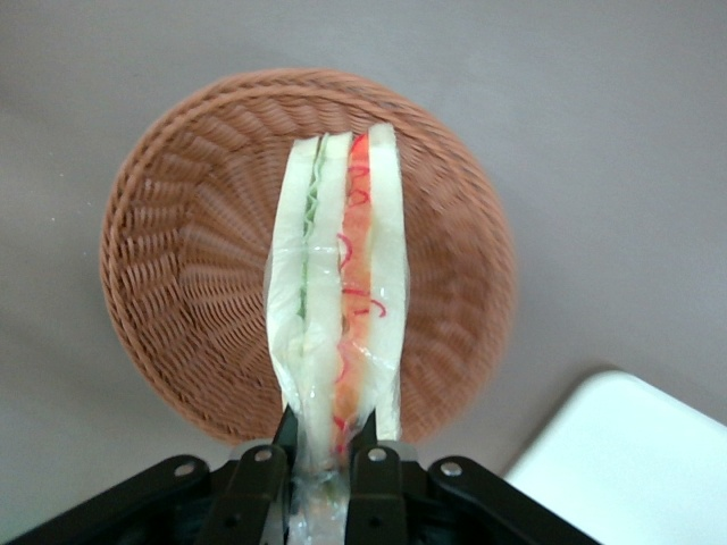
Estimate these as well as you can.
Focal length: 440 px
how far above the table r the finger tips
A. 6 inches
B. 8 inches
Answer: B
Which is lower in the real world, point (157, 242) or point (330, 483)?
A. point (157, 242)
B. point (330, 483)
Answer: A
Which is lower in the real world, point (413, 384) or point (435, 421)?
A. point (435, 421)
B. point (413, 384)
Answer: B
